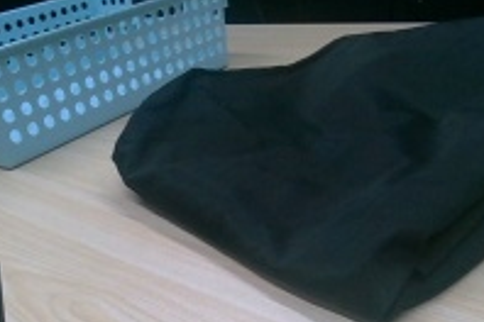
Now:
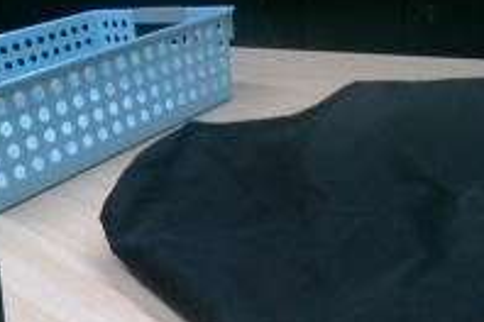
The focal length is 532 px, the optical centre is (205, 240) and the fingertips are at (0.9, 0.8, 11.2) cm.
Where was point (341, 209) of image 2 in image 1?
[333, 136]
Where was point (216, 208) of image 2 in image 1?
[219, 142]
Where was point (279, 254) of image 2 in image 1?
[278, 173]
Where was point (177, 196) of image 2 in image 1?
[182, 134]
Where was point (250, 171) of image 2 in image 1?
[249, 111]
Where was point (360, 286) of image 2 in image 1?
[351, 192]
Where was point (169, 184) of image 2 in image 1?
[175, 124]
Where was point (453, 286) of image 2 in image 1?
[432, 179]
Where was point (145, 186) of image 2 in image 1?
[153, 126]
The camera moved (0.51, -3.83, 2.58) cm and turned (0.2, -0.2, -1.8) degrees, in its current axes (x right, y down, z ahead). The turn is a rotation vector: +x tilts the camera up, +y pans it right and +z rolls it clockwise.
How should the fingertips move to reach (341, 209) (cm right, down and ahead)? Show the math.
Match in image 1: (333, 136)
Lens distortion: small
Corrected for the turn = (333, 136) rotated by (-0.2, 0.2, 1.8) degrees = (338, 142)
Disparity in y = 142 - 209 = -67 px
Pixels from centre = 142 - 240 = -98 px
Depth = (focal length · move down - pixels from centre · move ahead) / disparity = (532 · (-3.83) - (-98) · 2.58) / (-67) = (-2037.56 - (-252.84)) / (-67) = -1784.72 / (-67) = 26.6 cm
Right of the camera = (x - centre x) · depth / focal length = (341 - 205) · 26.6 / 532 = 6.8 cm
Down from the camera = (y - centre y) · depth / focal length = (209 - 240) · 26.6 / 532 = -1.6 cm
Offset = (right, down, depth) - fingertips = (6.8, -1.6, 26.6) - (0.9, 0.8, 11.2) = (5.9, -2.4, 15.4) cm
Is that point where the fingertips would close? no
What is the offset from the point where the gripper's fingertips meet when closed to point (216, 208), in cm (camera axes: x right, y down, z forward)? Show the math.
Match in image 1: (219, 142)
Lens distortion: small
Corrected for the turn = (219, 142) rotated by (-0.2, 0.2, 1.8) degrees = (224, 144)
Disparity in y = 144 - 208 = -64 px
Pixels from centre = 144 - 240 = -96 px
Depth = (focal length · move down - pixels from centre · move ahead) / disparity = (532 · (-3.83) - (-96) · 2.58) / (-64) = (-2037.56 - (-247.68)) / (-64) = -1789.88 / (-64) = 28.0 cm
Right of the camera = (x - centre x) · depth / focal length = (216 - 205) · 28.0 / 532 = 0.6 cm
Down from the camera = (y - centre y) · depth / focal length = (208 - 240) · 28.0 / 532 = -1.7 cm
Offset = (right, down, depth) - fingertips = (0.6, -1.7, 28.0) - (0.9, 0.8, 11.2) = (-0.3, -2.5, 16.8) cm
Is that point where the fingertips would close? no
